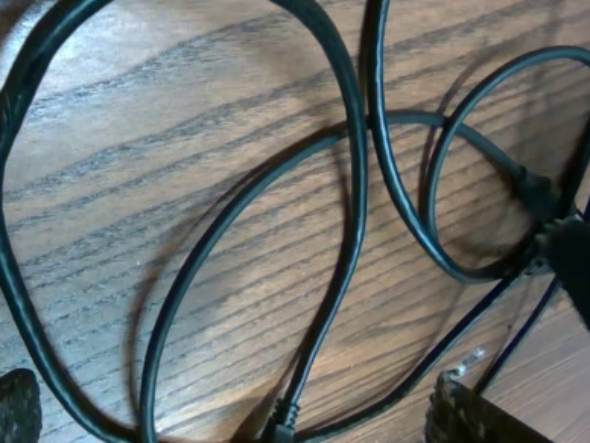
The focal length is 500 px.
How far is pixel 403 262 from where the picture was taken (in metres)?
0.189

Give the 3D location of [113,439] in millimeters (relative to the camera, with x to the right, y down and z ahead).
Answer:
(-52, 62, 136)

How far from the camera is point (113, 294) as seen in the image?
0.123 meters

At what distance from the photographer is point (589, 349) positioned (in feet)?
1.108

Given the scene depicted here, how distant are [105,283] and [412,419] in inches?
6.82

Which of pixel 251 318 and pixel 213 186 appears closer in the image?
pixel 213 186

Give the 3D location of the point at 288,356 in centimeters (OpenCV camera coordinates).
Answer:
(-0.3, 4.7, 17.0)

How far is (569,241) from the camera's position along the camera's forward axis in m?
0.179

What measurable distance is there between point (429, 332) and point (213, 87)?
0.486 ft

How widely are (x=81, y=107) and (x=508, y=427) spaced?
9.9 centimetres

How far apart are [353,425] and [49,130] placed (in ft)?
0.546

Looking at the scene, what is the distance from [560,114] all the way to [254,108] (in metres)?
0.149

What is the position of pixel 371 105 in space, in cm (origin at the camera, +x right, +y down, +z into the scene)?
(2.2, -3.4, 14.9)

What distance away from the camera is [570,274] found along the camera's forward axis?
0.179 metres

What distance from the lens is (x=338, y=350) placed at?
7.30 inches

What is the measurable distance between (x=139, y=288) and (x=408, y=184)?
0.098 meters

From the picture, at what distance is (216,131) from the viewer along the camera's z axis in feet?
0.408

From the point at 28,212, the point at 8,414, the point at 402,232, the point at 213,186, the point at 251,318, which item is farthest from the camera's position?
the point at 402,232

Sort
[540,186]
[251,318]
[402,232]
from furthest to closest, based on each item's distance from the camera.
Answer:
[540,186] → [402,232] → [251,318]

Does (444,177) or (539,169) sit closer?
(444,177)

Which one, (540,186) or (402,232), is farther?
(540,186)

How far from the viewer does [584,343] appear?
1.081 ft

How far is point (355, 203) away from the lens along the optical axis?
16.0 cm
